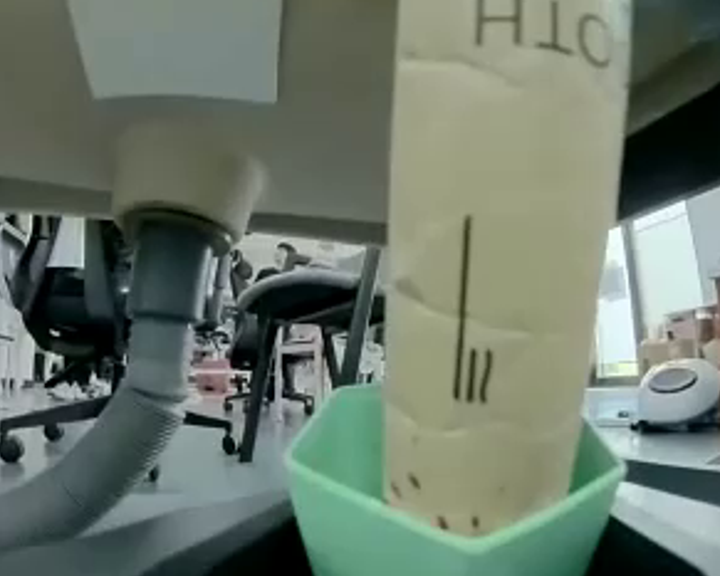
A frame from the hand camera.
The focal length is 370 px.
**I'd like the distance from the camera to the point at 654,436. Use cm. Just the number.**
89.7

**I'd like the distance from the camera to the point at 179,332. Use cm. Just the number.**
18.8

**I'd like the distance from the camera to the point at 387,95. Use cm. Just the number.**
17.1

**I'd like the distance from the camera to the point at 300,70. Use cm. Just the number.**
15.4

